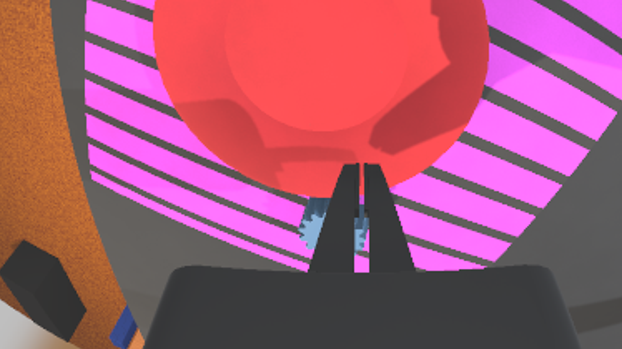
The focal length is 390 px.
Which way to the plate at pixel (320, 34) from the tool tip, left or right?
Left
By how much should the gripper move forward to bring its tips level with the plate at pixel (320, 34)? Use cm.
Around 1.8 cm
